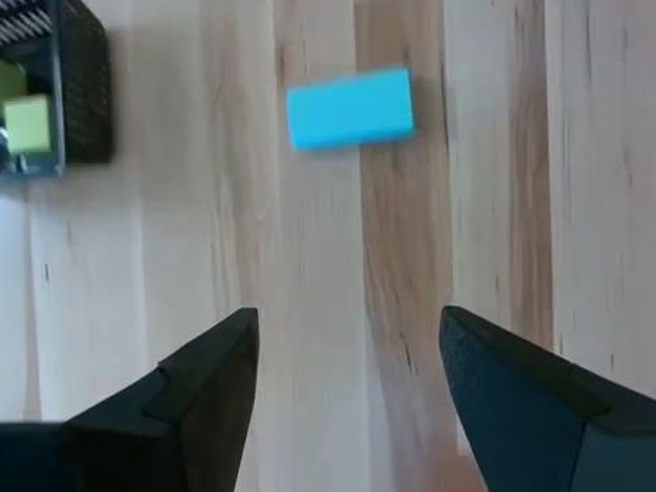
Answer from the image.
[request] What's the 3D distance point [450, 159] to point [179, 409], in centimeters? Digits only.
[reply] 19.1
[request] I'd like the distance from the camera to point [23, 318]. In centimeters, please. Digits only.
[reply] 29.7
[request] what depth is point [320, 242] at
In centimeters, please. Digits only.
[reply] 24.0
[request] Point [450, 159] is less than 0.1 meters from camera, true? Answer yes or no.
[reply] No.
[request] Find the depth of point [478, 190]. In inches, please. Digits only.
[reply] 8.6
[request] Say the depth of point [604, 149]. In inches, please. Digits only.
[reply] 8.0
